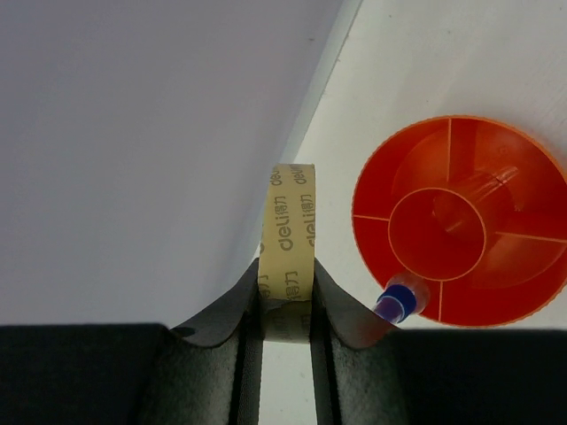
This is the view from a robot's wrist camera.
Edge to edge, how wide is the tape roll? Tell me briefly. Answer: Measured across, the tape roll comes to 2 cm.
How long is the tape roll please? Tell me briefly. Answer: Physically, the tape roll is about 7 cm in length.
How far from the camera would you say the blue-capped glue bottle is? Answer in a sentence. Answer: The camera's distance to the blue-capped glue bottle comes out to 23 cm.
